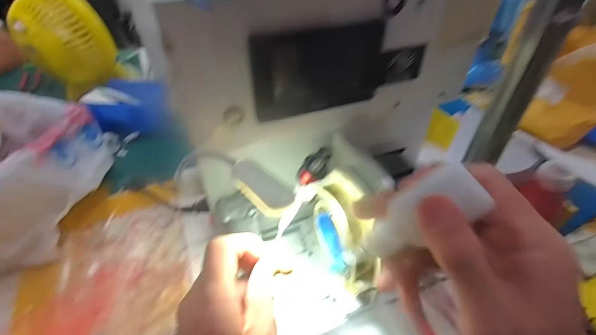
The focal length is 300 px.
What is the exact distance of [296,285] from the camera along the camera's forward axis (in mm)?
386

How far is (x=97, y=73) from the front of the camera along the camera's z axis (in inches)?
33.63

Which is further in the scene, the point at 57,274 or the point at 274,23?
the point at 57,274

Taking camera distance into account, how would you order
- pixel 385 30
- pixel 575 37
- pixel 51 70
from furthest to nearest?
pixel 51 70 → pixel 575 37 → pixel 385 30

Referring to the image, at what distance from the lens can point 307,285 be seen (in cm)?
38.7

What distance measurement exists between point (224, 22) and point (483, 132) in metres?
0.298

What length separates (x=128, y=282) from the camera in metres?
0.416

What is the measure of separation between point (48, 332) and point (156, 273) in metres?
0.133

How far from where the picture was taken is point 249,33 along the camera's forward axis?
10.00 inches

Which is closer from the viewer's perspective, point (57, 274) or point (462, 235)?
point (462, 235)

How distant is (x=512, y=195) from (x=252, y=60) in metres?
0.217

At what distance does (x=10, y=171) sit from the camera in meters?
0.398

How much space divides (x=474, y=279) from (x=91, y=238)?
1.734 feet

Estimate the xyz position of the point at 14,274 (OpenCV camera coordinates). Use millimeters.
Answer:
(-410, 154, 431)

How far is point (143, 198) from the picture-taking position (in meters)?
0.525

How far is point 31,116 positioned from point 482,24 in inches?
29.17

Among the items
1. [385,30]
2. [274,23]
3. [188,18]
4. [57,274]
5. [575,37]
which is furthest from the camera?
[575,37]

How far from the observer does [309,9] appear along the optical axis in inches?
10.43

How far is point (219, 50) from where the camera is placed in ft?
0.821

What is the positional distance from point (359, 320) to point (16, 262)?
0.470m

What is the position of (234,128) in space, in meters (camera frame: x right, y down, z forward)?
(-0.063, -0.039, 0.301)

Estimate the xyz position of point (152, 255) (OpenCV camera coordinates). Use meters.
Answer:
(-0.219, 0.133, 0.452)
